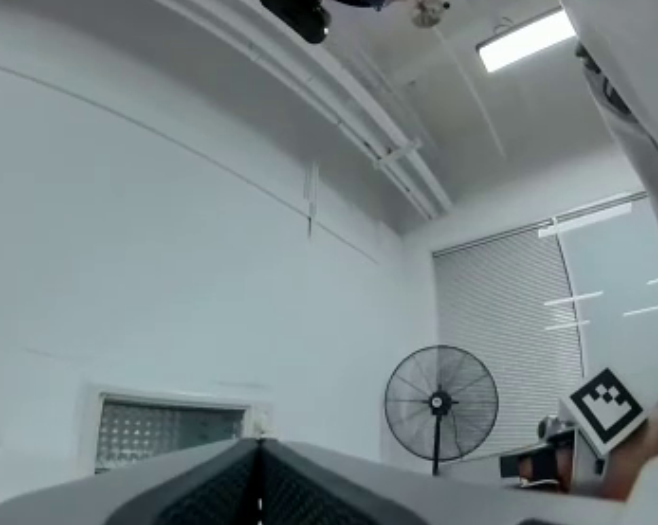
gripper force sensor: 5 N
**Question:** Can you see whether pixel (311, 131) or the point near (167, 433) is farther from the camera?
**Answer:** pixel (311, 131)

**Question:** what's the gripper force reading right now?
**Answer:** 5 N

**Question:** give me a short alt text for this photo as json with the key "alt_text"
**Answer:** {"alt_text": "upward view of a white-walled room with a black pedestal fan, window blinds and a black and white square marker"}

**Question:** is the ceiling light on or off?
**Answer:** the ceiling light is on.

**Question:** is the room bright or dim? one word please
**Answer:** bright

